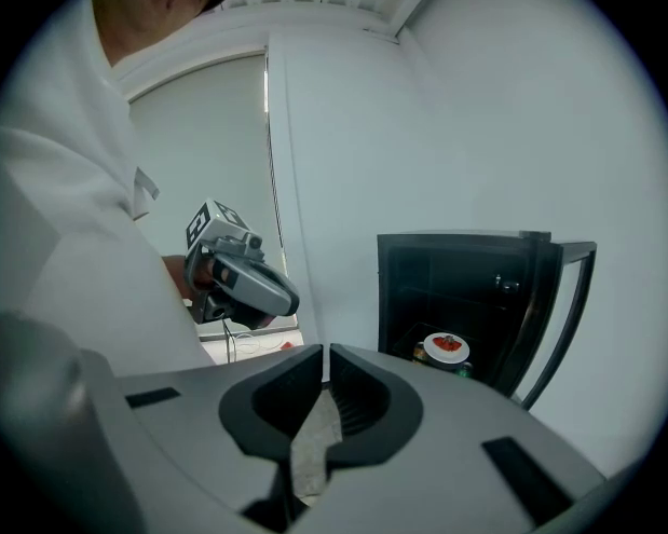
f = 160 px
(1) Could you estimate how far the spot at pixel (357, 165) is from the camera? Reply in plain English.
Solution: It's roughly 76.6 centimeters from the lens.
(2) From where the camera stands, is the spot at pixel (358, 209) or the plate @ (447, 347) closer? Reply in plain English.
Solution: It's the plate @ (447, 347).
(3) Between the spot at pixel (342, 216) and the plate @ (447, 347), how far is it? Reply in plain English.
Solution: 73.0 centimeters
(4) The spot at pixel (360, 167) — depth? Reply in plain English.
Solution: Roughly 77.1 centimeters from the viewpoint.
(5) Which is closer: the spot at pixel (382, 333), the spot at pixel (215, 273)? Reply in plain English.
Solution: The spot at pixel (215, 273) is nearer.
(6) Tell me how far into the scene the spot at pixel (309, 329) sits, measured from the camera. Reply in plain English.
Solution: Its depth is about 93.3 centimeters.
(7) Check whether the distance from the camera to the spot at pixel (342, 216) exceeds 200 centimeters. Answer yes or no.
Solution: no
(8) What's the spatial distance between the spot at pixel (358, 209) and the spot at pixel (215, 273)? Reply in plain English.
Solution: It's about 76.7 centimeters.
